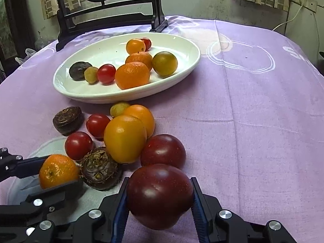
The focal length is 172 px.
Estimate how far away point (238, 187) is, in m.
0.142
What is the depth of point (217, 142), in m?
0.176
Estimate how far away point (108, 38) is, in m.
0.336
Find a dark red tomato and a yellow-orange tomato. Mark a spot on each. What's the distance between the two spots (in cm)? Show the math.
Dark red tomato: at (160, 195), depth ≈ 8.8 cm
Yellow-orange tomato: at (125, 138), depth ≈ 13.4 cm
Difference in the image plane ≈ 4.1 cm
Depth difference = 13.4 - 8.8 = 4.6 cm
Distance = √(difference in the image plane² + depth difference²) = √(4.1² + 4.6²) = 6.2 cm
